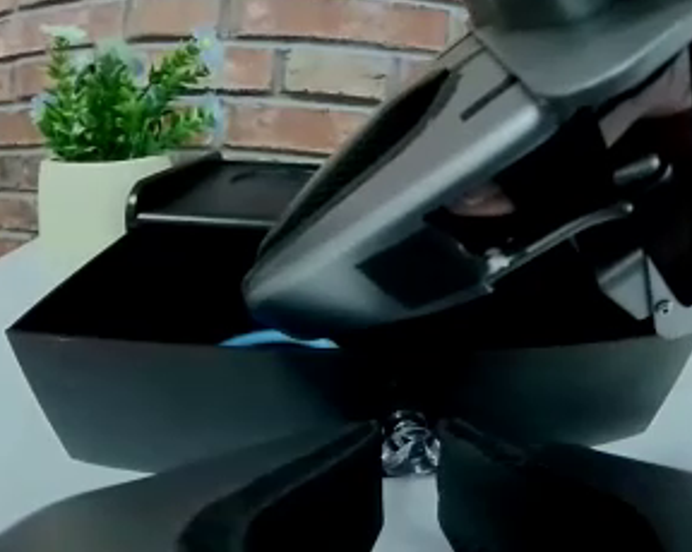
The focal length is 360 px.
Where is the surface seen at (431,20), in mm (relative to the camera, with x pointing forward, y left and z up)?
(321, -83, 271)

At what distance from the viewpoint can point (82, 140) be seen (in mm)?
263

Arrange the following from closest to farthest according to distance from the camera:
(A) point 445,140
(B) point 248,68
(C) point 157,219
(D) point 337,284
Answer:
(A) point 445,140
(D) point 337,284
(C) point 157,219
(B) point 248,68

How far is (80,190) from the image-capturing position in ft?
0.845

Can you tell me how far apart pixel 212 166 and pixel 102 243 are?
0.113 metres

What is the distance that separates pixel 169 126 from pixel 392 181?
0.276 meters

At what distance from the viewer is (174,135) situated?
0.943 ft

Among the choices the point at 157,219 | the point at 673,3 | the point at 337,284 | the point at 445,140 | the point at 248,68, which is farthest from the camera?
the point at 248,68

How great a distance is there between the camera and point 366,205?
0.313ft

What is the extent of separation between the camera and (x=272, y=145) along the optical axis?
39.1 cm

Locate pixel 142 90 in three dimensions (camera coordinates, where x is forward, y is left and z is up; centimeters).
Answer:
(27.0, 17.6, 15.2)

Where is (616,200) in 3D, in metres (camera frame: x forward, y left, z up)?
(0.081, -0.073, 0.020)

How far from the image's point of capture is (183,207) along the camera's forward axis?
0.180 m

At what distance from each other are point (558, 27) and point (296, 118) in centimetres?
35.1

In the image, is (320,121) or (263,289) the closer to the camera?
(263,289)

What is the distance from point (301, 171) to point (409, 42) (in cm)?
20.1

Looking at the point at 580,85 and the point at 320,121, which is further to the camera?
the point at 320,121

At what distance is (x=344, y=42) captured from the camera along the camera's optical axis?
33.8cm

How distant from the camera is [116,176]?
257 millimetres

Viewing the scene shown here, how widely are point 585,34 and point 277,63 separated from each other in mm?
368

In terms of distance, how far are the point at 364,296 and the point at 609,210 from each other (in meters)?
0.074

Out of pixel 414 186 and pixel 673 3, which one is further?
pixel 414 186

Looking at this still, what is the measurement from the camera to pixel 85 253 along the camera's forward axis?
28.0 cm
